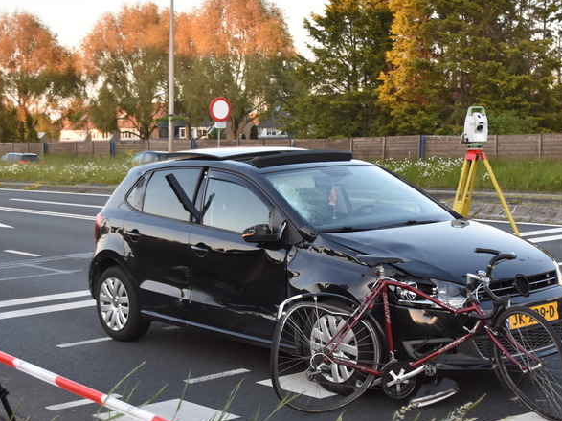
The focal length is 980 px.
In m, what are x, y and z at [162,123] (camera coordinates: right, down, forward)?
(-8.57, -6.25, 70.92)

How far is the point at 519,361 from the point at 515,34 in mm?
46275

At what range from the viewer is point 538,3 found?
50.7m

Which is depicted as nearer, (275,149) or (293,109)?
(275,149)

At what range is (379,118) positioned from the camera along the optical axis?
53.5 m

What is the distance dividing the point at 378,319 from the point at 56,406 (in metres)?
2.16

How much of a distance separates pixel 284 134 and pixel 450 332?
5620 cm

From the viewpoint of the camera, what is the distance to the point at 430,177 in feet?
90.0

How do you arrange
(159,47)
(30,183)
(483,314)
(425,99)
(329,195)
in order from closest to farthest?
(483,314) → (329,195) → (30,183) → (425,99) → (159,47)

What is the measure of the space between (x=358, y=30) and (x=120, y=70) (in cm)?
2000

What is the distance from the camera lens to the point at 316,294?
251 inches

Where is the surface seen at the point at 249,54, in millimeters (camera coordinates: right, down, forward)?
(-1926, -9356, 59586)

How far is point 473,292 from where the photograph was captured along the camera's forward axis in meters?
6.06

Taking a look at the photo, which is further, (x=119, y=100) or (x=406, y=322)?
(x=119, y=100)

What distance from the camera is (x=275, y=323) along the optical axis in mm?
6905

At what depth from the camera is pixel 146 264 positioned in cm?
803

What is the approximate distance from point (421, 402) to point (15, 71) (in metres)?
70.6

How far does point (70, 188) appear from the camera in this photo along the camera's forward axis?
33020 mm

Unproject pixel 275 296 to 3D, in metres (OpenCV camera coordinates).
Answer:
(-0.04, 0.60, 6.88)

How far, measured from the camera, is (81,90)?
2857 inches

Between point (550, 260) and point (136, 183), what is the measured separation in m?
3.51

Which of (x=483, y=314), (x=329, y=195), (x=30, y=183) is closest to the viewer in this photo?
(x=483, y=314)

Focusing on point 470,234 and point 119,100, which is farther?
point 119,100
